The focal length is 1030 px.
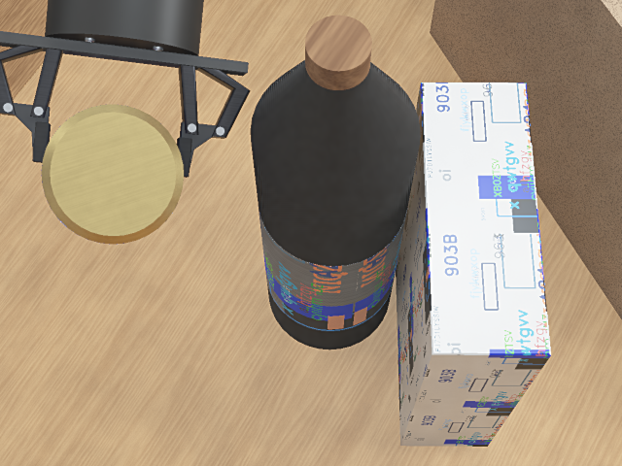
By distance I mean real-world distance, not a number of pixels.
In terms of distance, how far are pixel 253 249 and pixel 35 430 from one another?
0.198 metres

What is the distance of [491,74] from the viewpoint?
0.758 meters

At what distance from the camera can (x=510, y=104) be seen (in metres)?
0.567

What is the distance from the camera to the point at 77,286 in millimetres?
744

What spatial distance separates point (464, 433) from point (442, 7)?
328 millimetres

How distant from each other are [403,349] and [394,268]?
0.058 metres

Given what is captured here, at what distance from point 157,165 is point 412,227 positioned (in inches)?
7.49

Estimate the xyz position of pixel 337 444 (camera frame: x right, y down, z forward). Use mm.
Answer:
(18, 144, 697)

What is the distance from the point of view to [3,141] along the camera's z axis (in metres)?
0.794

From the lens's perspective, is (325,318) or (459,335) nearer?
(459,335)

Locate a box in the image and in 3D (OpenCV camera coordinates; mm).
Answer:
[469, 267], at (82, 18, 527)

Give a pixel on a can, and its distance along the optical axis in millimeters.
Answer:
(112, 174), 480 millimeters

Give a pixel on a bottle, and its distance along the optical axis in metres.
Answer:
[333,186], 0.504 metres

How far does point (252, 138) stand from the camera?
0.526m

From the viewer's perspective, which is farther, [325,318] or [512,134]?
[325,318]

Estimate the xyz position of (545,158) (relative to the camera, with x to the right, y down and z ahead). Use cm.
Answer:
(16.8, -5.3, 73.4)

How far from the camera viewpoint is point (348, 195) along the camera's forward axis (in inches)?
20.00

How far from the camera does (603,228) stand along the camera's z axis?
2.290ft

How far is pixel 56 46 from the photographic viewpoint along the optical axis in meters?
0.523

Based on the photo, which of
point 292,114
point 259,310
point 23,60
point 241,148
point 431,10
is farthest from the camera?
point 23,60
